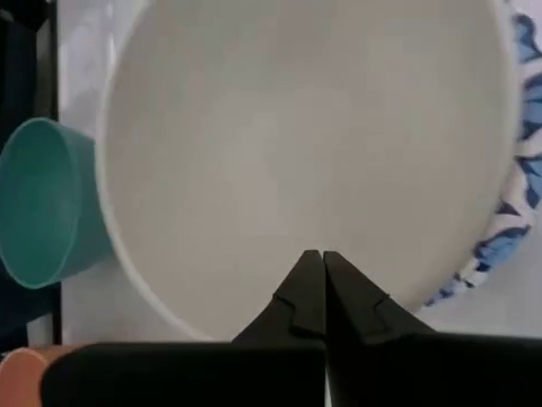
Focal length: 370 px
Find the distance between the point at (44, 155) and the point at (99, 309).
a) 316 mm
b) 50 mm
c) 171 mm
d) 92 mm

c) 171 mm

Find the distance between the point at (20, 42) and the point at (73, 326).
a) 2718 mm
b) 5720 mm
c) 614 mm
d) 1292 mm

d) 1292 mm

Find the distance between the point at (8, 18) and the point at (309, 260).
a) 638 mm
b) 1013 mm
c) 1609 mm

c) 1609 mm

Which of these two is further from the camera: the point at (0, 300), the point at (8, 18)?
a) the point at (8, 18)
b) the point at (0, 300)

a) the point at (8, 18)

